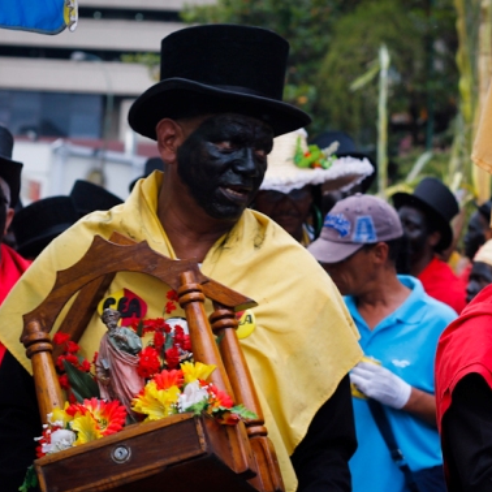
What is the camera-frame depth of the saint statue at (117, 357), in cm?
369.7
